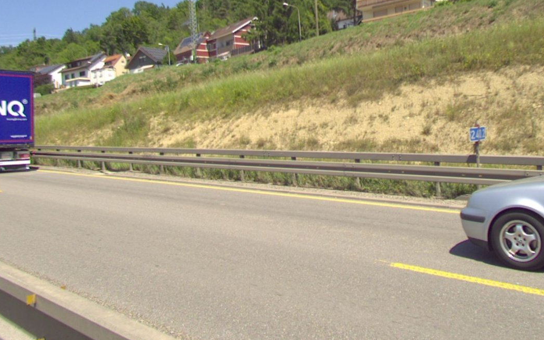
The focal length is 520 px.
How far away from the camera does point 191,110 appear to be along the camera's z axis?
2689 cm

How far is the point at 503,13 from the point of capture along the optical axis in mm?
32884

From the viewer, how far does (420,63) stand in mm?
18706

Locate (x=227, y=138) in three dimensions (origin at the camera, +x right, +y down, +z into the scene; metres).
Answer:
(-1.83, -1.29, 22.00)

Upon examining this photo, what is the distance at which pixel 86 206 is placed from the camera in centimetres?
1094

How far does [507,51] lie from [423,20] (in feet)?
74.9

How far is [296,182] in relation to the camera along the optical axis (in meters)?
13.0

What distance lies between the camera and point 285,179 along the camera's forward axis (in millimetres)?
13451

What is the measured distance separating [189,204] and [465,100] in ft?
32.1

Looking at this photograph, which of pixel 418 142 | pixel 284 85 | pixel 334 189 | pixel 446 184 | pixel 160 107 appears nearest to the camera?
pixel 446 184

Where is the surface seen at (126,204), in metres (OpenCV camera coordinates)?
(-3.01, 0.69, 11.15)

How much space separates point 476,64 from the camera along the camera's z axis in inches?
680

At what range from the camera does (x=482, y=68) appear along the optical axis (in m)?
16.9

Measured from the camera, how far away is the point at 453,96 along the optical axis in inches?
649

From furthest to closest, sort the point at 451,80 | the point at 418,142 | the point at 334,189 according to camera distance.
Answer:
1. the point at 451,80
2. the point at 418,142
3. the point at 334,189

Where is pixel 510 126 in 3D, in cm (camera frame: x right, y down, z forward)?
(666, -118, 1399)

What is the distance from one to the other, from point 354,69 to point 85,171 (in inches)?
449

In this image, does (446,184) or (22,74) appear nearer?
(446,184)

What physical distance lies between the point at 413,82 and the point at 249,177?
763 cm

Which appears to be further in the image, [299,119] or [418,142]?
[299,119]

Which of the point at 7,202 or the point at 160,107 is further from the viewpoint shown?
the point at 160,107

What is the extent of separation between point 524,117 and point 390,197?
5940mm

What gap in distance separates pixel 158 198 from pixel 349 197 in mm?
4310
